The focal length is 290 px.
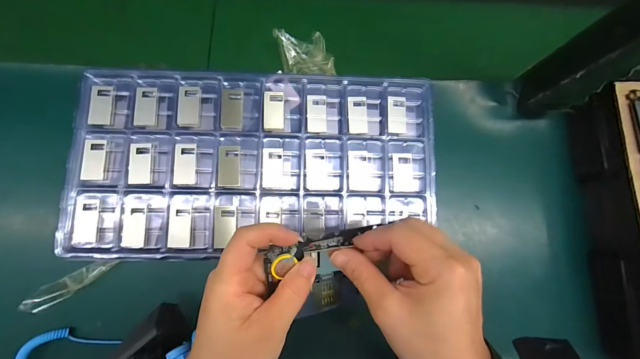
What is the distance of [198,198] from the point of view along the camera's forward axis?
1.017 feet

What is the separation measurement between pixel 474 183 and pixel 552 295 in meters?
0.16

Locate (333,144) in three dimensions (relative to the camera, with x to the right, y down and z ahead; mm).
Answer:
(16, -40, 327)

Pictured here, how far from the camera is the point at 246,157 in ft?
1.04

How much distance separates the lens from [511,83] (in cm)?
36.1

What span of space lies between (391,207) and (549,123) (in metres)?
0.25

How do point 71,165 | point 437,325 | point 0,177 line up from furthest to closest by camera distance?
point 0,177 > point 71,165 > point 437,325

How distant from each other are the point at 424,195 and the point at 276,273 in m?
0.19

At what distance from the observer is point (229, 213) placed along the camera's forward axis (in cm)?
30.8

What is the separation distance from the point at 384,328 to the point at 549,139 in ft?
1.17

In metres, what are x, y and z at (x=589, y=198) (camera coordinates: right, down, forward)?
(0.331, 0.023, 0.353)

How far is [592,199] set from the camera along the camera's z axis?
349 mm

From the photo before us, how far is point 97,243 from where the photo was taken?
11.66 inches

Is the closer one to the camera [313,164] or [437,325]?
[437,325]

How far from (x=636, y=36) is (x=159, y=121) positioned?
44.5cm

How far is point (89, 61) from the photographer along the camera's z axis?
43.3 centimetres

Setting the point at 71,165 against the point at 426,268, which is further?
the point at 71,165

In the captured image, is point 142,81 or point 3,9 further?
point 3,9

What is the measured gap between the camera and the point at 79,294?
0.993 ft

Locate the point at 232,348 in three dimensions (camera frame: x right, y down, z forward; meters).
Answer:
(-0.054, 0.105, 0.179)

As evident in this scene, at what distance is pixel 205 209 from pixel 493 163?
353 millimetres

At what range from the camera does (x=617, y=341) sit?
0.32 m

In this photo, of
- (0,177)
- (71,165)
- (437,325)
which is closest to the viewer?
(437,325)
